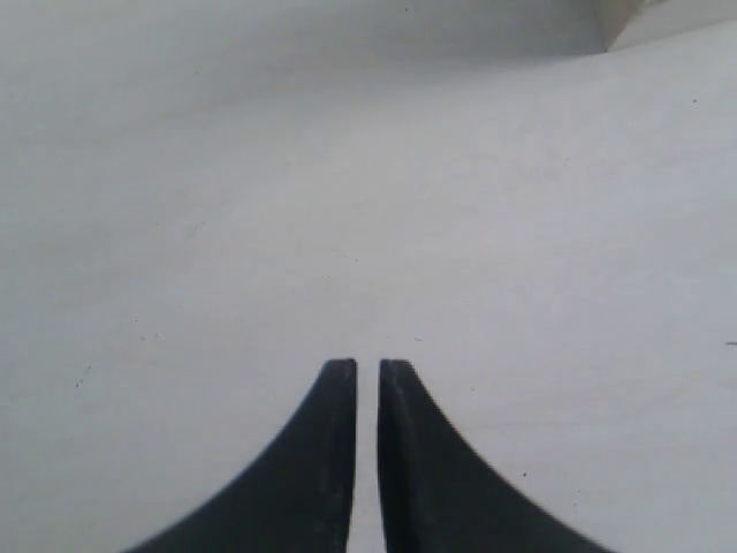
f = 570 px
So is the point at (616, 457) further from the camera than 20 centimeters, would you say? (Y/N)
Y

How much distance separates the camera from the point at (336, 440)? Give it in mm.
84

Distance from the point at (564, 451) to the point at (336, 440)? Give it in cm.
26.4

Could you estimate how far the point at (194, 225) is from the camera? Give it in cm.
34.5

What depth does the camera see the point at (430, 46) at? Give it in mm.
319

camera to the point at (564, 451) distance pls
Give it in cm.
30.9

